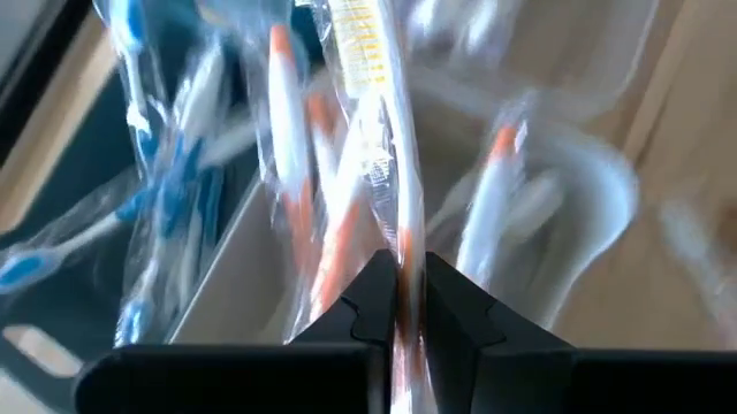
In this picture, how far from the camera is the surface at x=21, y=370?
A: 3.5in
B: 6.9in
C: 1.8in
Answer:
B
How much distance separates the camera from the surface at x=192, y=276?
A: 8.3in
B: 4.4in
Answer:
A
Distance from the surface at x=192, y=276 to the surface at x=67, y=23?
A: 5.0in
B: 19.4in
C: 2.6in
D: 9.9in
Answer:
D
How much distance lies between the surface at x=538, y=68 and the surface at x=21, y=370, point to point?
A: 3.6in
B: 5.5in
C: 8.3in
D: 12.5in
Answer:
D
what depth is the surface at x=103, y=335 at
A: 14.4in
B: 8.0in
C: 4.4in
Answer:
B
